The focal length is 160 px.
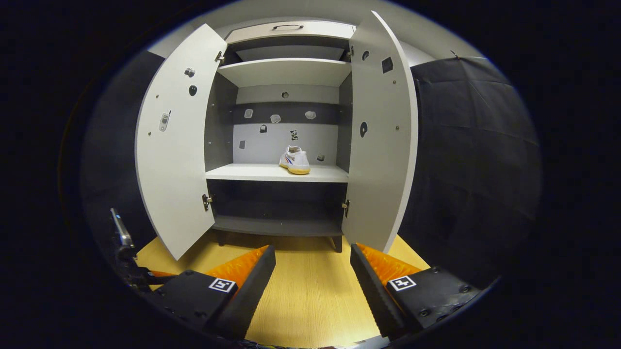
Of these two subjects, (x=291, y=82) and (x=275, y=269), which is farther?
(x=291, y=82)

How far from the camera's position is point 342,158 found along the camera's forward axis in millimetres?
600

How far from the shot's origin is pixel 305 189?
0.726 metres

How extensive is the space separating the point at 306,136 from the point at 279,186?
28.8cm

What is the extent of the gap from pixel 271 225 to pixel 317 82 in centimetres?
69.9

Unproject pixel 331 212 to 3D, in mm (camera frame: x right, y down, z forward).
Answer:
(84, 159, 626)

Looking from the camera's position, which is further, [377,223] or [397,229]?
[377,223]

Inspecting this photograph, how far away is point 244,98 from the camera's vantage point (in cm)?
60.5

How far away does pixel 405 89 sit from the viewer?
16.2cm

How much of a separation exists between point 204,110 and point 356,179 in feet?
1.683

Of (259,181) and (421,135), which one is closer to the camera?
(259,181)

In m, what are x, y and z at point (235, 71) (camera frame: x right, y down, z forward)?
(-0.290, -0.463, 0.397)

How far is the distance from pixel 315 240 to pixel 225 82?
848 millimetres

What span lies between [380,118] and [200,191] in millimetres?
521

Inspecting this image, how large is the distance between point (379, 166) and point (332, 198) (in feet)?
1.377

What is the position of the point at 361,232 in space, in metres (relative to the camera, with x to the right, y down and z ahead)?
(0.118, 0.144, 0.335)

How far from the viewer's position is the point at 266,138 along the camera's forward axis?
0.669 meters

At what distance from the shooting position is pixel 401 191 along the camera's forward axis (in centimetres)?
20.0

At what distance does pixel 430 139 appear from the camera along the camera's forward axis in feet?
2.486

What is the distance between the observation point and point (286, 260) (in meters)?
0.472

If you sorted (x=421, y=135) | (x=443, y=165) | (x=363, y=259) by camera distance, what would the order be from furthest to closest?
(x=421, y=135)
(x=443, y=165)
(x=363, y=259)

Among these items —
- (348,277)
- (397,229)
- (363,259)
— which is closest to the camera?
(363,259)

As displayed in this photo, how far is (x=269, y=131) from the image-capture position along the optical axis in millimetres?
660
